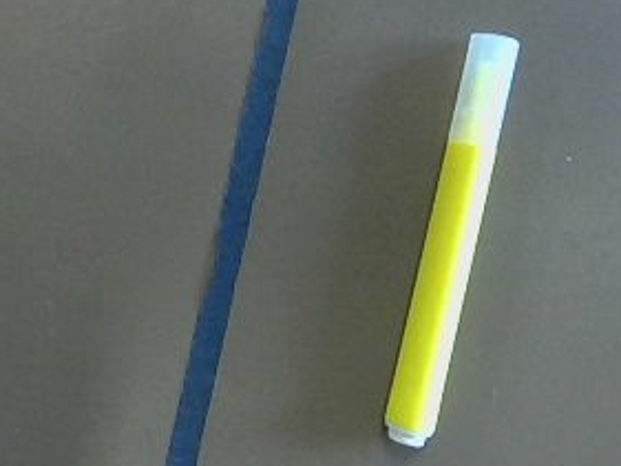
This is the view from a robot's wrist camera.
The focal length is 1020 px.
Does the gap between the lens and the yellow pen at [451, 246] exceed 43 centimetres?
=> No.
What's the z-distance of point [107, 380] from the camera? A rough figure will do. Write numbers in words.
=> Thirty-four centimetres.
need distance point [560, 365] to the yellow pen at [451, 246]
A rough figure will do. Write numbers in words.
=> Six centimetres.
How far does point [164, 327] lie from the point of view of this shot? A rough figure will do. Write numbers in words.
=> Thirty-four centimetres.
Guess how far point [23, 32] is from the lens. A rough figure will do. Write numbers in words.
=> Thirty-three centimetres.
